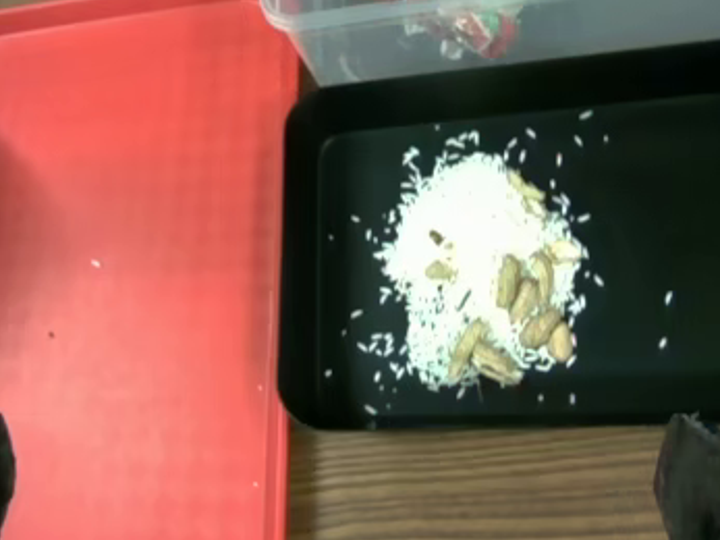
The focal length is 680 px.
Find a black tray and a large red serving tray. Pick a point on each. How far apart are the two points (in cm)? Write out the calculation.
Black tray: pixel (710, 187), depth ~ 35.3 cm
Large red serving tray: pixel (65, 302), depth ~ 41.5 cm
Offset in the image plane ~ 37.1 cm
Depth offset = 41.5 - 35.3 = 6.2 cm
Total distance = sqrt(offset in the image plane**2 + depth offset**2) = sqrt(37.1**2 + 6.2**2) = 37.6 cm
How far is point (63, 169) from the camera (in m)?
0.452
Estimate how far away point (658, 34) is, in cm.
35.0
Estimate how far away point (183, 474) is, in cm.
36.1
